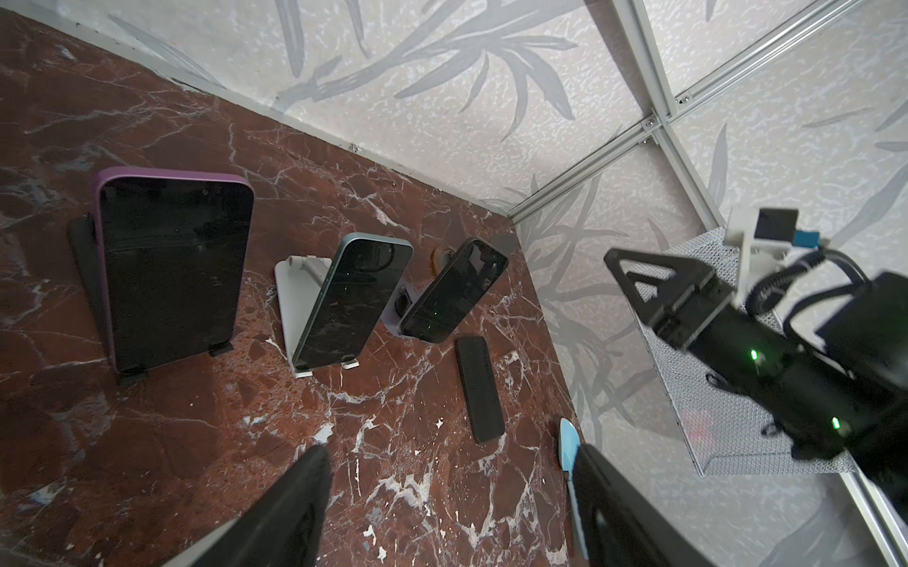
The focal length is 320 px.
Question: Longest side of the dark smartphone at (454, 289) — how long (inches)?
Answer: It's about 5.8 in long.

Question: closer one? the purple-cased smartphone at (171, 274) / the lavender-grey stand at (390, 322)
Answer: The purple-cased smartphone is nearer.

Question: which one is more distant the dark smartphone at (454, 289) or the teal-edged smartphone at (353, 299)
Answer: I think the dark smartphone.

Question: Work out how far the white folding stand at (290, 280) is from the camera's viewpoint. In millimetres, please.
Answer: About 341 mm.

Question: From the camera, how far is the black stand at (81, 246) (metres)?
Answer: It's roughly 0.239 m from the lens.

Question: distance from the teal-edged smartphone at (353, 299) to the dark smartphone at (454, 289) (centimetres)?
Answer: My estimate is 13.5 cm.

